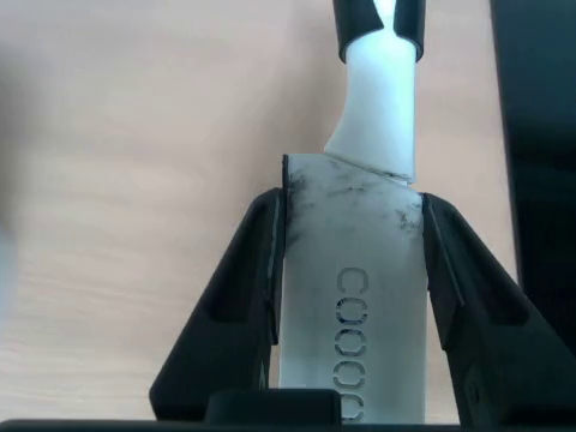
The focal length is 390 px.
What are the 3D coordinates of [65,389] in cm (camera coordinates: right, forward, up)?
(-13.9, 25.6, -10.9)

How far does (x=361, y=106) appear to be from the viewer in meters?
0.12

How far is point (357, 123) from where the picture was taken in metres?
0.12

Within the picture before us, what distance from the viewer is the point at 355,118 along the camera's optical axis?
119 mm

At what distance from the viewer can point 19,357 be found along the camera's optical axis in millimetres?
261

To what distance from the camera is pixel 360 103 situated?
4.71 inches

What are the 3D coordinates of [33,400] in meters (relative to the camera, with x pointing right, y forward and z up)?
(-0.159, 0.258, -0.115)

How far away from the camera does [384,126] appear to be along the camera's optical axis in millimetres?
117

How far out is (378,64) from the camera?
11.9 centimetres

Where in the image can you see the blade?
(353, 299)

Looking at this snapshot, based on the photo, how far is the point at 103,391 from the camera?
253 mm
